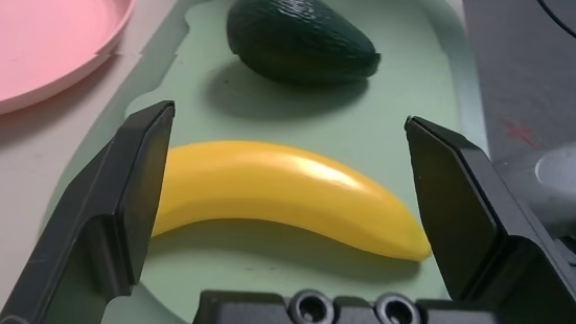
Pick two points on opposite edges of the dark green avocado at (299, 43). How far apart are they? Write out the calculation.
Real size ≈ 5.2 cm
Edges: (275, 79), (327, 5)
Size in the image = √((327 - 275)² + (79 - 5)²) = 90 px
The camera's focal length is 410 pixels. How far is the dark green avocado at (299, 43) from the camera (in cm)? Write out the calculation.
Distance from the camera = focal length × real size / size in the image = 410 × 5.2 / 90 = 23.7 cm
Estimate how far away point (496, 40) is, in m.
1.707
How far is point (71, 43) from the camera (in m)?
0.274
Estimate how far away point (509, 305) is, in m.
0.081
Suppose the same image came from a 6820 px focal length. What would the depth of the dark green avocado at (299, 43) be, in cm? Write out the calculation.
Distance from the camera = focal length × real size / size in the image = 6820 × 5.2 / 90 = 394.0 cm
